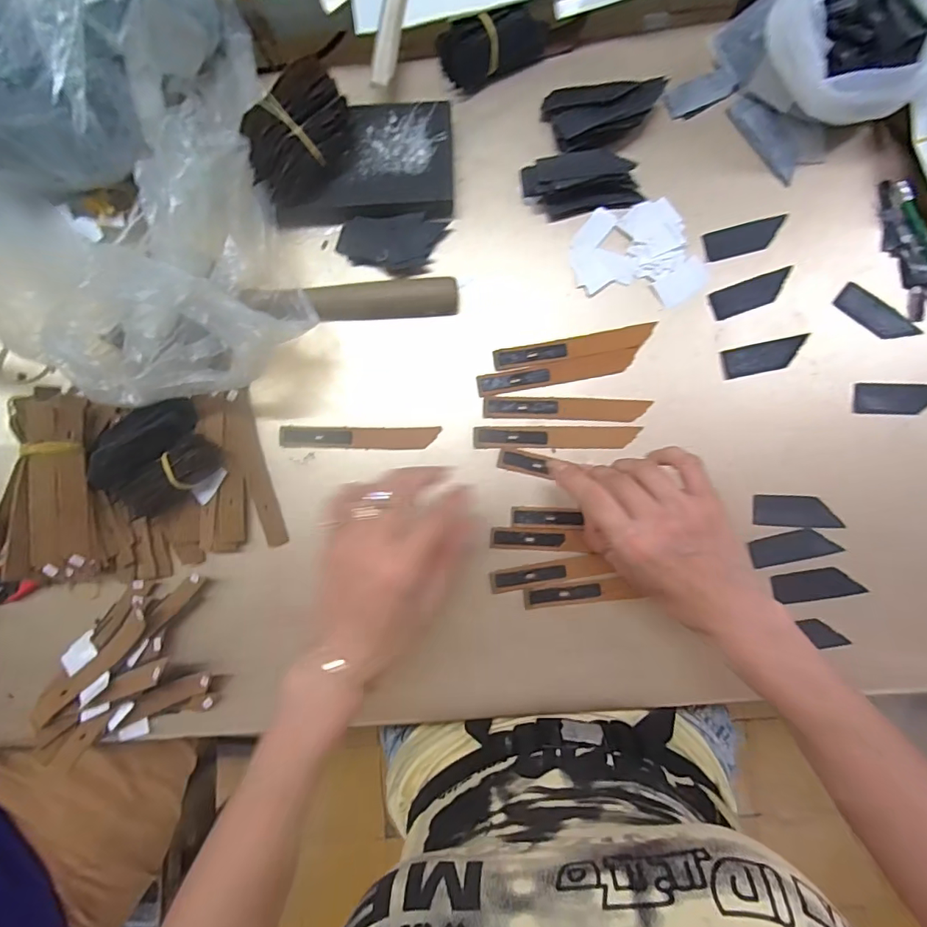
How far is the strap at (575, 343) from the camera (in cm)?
37.8
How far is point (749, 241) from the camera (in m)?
0.377
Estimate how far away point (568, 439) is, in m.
0.376
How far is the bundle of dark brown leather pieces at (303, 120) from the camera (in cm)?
35.5
